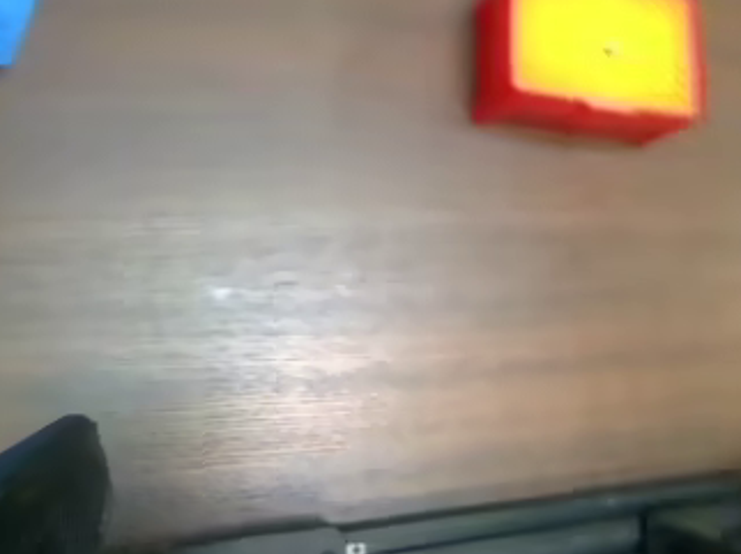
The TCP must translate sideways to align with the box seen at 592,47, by 8 centimetres right.
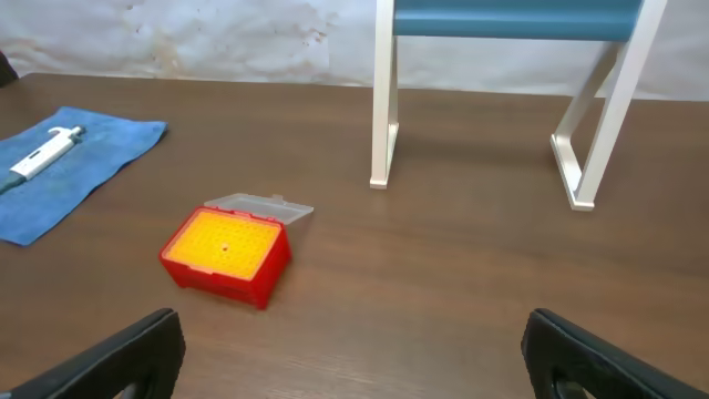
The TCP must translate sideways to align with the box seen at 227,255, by 14 centimetres left.
